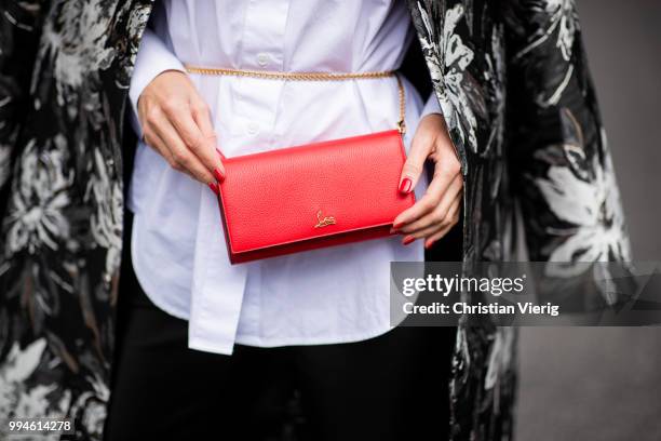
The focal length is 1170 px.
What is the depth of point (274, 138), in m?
1.20
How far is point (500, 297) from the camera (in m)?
1.32
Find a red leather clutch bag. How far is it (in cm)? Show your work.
Pixel: (312, 195)
Edge pixels: (224, 218), (401, 171)
Size in the image = √((401 - 224)² + (218 - 171)²) = 183 px
True size ≈ 18.5 cm
Depth = focal length × true size / size in the image = 1170 × 18.5 / 183 = 118.3 cm
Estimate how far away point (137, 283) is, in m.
1.26
